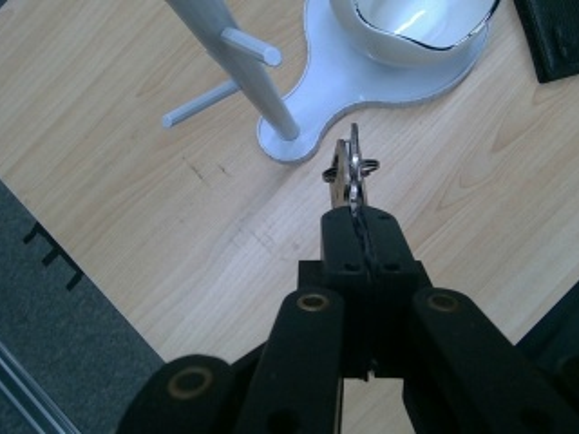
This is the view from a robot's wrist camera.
[INFO] closer to viewer the white peg stand at (230, 44) vs the spot at (431, 405): the spot at (431, 405)
[INFO] the spot at (449, 245) depth estimate: 13.3 inches
[INFO] point-to-point distance the white peg stand at (230, 44)–the spot at (413, 326): 5.8 inches
